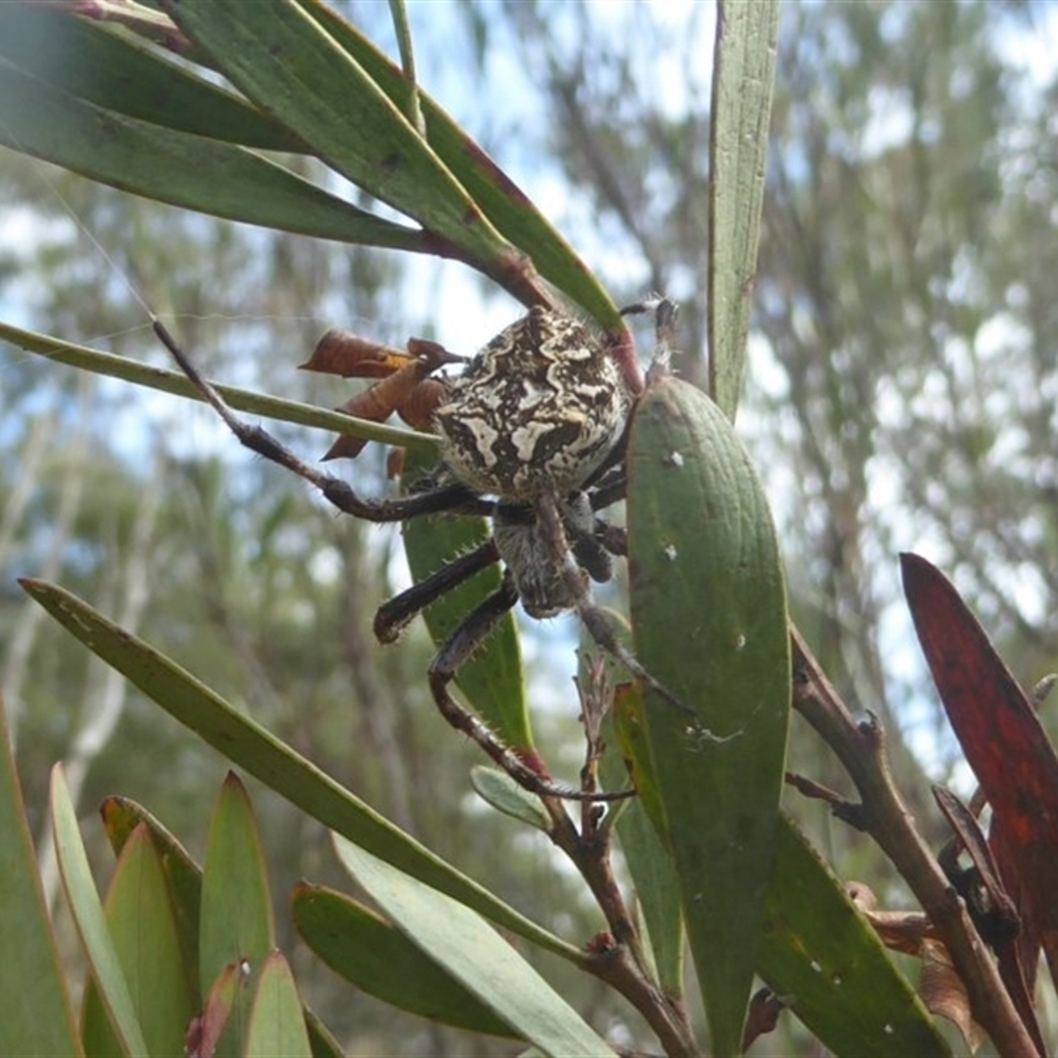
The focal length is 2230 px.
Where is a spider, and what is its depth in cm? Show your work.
Pixel: (512, 479)
Endpoints: (508, 328), (516, 780)
Size in the image = √((516 − 508)² + (780 − 328)²) = 452 px
Physical size ≈ 4.0 cm
Depth = focal length × physical size / size in the image = 2230 × 4.0 / 452 = 19.7 cm
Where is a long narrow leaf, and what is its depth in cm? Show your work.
Pixel: (278, 762)
Endpoints: (24, 583), (583, 960)
Size in the image = √((583 − 24)² + (960 − 583)²) = 674 px
Physical size ≈ 4.8 cm
Depth = focal length × physical size / size in the image = 2230 × 4.8 / 674 = 15.9 cm
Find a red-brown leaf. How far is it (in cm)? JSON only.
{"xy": [353, 356], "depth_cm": 19.8}
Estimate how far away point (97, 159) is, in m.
0.172
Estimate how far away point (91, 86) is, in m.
0.170
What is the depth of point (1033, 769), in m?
0.165
